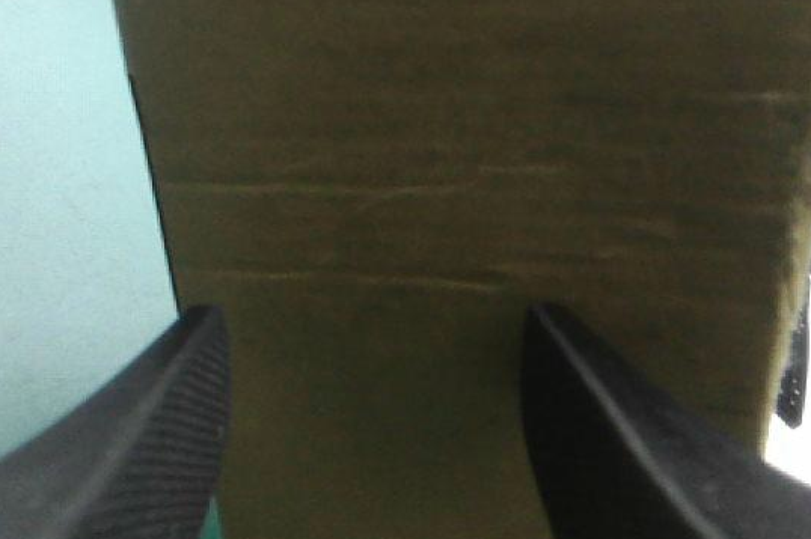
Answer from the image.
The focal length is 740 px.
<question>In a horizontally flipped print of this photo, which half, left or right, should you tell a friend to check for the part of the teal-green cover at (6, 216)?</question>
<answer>right</answer>
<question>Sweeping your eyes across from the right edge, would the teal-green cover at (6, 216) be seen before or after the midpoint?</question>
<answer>after</answer>
